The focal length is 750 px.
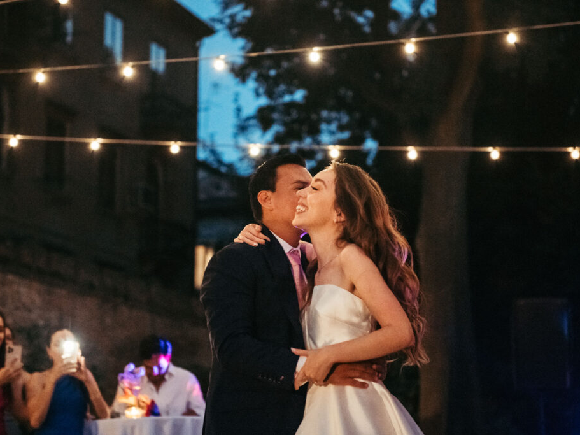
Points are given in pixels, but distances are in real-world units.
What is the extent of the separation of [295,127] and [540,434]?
559 cm

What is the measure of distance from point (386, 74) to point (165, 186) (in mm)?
5518

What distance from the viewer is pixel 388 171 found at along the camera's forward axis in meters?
9.47

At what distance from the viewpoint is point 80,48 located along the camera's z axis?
1170cm

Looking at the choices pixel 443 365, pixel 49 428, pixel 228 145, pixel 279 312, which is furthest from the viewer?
pixel 443 365

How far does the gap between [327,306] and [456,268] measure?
543 centimetres

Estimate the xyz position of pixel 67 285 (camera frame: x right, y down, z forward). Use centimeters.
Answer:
(-291, 89, 984)

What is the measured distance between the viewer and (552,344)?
5815 millimetres

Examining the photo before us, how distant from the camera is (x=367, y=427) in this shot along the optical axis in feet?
6.93

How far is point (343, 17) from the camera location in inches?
357

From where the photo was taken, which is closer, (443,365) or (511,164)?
(443,365)

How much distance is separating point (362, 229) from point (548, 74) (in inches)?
295

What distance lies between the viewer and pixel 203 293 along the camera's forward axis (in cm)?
232

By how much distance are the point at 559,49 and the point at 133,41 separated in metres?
7.22

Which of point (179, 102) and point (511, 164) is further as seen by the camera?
point (179, 102)

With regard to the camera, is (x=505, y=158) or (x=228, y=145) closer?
(x=228, y=145)

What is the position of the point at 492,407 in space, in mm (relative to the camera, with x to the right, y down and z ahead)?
(2474, 2319, 9210)

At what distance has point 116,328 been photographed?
10.2 m

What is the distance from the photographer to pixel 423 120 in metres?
8.75

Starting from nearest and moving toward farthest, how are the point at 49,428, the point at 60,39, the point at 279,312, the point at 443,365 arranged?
the point at 279,312
the point at 49,428
the point at 443,365
the point at 60,39

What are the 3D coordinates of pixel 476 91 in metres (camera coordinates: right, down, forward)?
(1.96, -1.33, 7.92)

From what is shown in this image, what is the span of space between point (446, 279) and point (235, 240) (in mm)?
5271

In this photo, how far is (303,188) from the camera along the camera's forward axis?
8.74ft
